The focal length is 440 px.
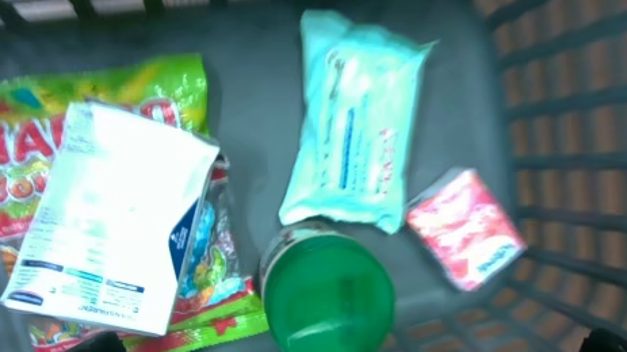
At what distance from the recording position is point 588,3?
0.22m

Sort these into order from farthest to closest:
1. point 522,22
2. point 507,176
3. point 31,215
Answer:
point 507,176 > point 522,22 > point 31,215

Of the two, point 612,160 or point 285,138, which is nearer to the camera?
point 612,160

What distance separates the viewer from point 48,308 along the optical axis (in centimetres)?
23.5

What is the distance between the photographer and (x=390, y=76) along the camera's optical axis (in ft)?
0.88

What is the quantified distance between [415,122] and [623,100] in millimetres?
129

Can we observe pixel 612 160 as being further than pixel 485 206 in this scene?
No

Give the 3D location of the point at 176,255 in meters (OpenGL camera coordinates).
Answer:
(-0.073, -0.043, -0.244)

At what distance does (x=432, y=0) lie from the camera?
0.30 metres

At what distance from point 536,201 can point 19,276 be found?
1.011 ft

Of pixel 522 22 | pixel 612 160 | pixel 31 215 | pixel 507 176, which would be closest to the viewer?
pixel 612 160

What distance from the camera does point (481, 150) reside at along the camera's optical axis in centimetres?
31.2

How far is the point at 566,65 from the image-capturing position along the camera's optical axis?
24.4 centimetres

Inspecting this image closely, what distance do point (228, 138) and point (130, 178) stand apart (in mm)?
68

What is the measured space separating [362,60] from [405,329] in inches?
7.11

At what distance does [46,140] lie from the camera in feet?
0.83

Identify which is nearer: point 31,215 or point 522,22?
point 31,215

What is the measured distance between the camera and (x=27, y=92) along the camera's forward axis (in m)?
0.26

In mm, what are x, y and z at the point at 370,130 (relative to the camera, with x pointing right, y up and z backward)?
(35, 27, -268)

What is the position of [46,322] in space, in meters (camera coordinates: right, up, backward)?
(-0.152, -0.085, -0.262)

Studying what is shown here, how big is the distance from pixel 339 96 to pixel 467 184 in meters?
0.10

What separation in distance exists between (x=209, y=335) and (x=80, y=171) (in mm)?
120

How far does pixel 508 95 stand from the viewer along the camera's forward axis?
29.7cm
